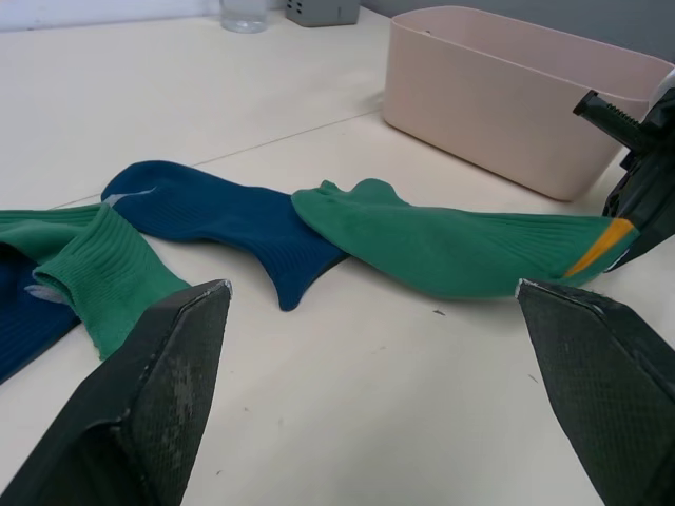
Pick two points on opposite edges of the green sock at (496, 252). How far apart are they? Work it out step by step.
Real size ~ 17.3 cm
Edge pixels: (305, 222), (604, 270)
Apparent size = sqrt((604 - 305)**2 + (270 - 222)**2) = 303 px
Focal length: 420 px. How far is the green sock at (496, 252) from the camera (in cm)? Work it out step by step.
Depth = focal length * real size / apparent size = 420 * 17.3 / 303 = 24.0 cm
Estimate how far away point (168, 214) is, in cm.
27.9
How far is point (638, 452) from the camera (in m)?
0.06
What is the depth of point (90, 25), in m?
0.57
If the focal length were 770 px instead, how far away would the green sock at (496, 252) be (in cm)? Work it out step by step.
Depth = focal length * real size / apparent size = 770 * 17.3 / 303 = 44.0 cm
